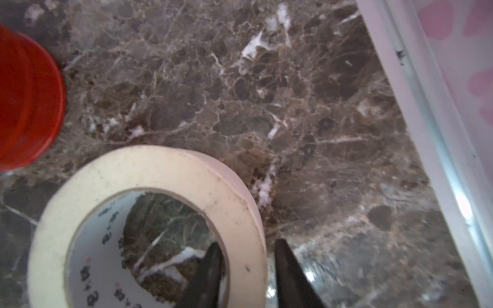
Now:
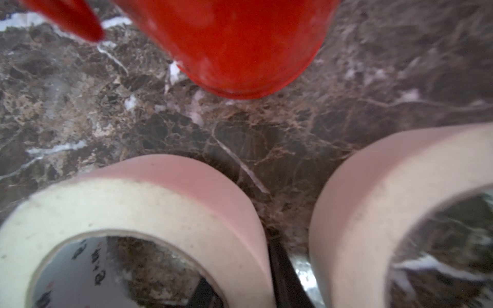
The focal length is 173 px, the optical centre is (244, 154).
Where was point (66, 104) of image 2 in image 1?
out of view
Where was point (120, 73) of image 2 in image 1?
out of view
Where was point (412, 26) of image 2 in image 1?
[125, 82]
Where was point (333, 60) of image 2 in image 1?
[78, 120]
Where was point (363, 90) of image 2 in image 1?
[105, 136]
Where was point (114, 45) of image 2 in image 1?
out of view
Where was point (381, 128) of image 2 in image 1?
hidden
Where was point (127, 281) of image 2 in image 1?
out of view
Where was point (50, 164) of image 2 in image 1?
out of view
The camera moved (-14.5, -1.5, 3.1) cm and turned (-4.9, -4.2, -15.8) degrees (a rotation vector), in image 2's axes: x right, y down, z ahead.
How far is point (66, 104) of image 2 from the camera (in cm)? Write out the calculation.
Same point in image 1: out of view, so can't triangulate
Depth by eye ≈ 11.5 cm
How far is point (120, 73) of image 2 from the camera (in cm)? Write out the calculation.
Same point in image 1: out of view, so can't triangulate
Depth by eye ≈ 11.0 cm
